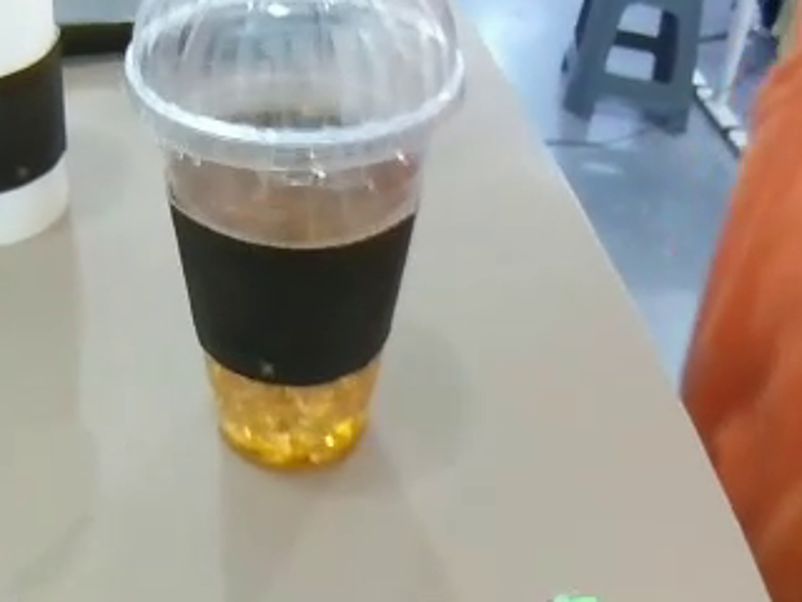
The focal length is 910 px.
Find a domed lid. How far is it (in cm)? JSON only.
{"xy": [291, 46], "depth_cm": 20.2}
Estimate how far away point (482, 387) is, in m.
0.348
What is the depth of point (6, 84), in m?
0.354
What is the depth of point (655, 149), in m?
2.103
